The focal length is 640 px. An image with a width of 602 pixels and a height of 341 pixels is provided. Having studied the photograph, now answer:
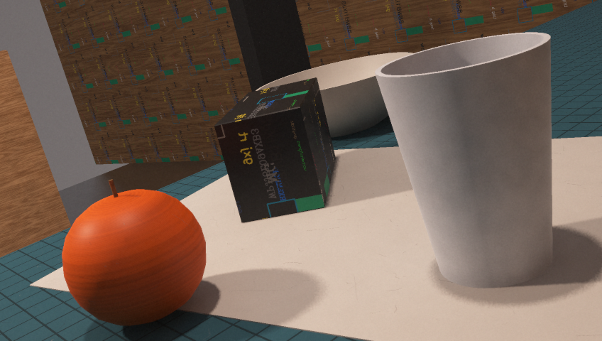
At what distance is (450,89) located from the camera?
0.915ft

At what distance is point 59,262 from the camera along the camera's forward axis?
516 millimetres

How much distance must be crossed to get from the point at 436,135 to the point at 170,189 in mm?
410

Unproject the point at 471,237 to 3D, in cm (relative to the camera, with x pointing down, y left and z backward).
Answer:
(3.2, -8.2, -30.9)

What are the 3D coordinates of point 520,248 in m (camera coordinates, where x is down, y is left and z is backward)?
(0.037, -0.106, -0.308)

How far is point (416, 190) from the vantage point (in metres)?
0.325

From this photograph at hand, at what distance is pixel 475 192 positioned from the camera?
29.7 cm

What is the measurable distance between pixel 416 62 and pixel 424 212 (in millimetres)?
83

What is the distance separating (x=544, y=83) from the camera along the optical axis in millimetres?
290

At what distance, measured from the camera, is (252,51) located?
6.156 ft

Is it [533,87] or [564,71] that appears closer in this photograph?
[533,87]

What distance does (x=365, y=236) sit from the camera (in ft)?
1.362

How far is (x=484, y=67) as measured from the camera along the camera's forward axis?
0.895 feet

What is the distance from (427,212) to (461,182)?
3.1 centimetres

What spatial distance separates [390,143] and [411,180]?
0.296 meters

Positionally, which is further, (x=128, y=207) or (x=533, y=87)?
(x=128, y=207)

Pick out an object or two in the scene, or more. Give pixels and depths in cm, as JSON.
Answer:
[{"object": "box", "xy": [277, 150], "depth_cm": 47.6}, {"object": "cup", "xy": [478, 153], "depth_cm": 28.9}]

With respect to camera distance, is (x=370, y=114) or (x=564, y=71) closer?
(x=370, y=114)
